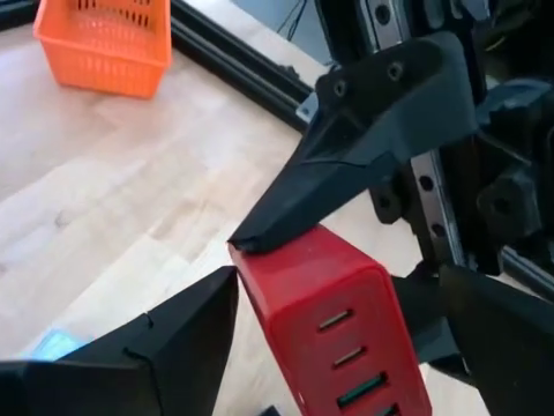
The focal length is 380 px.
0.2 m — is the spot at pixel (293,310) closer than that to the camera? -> Yes.
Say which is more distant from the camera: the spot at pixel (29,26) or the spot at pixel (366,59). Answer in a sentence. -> I think the spot at pixel (29,26).
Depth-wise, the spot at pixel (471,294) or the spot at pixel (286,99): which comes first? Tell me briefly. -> Looks like the spot at pixel (471,294).
